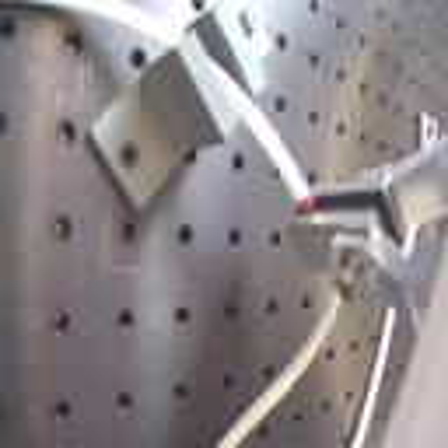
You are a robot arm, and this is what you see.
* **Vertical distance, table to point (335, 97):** 0.0 centimetres
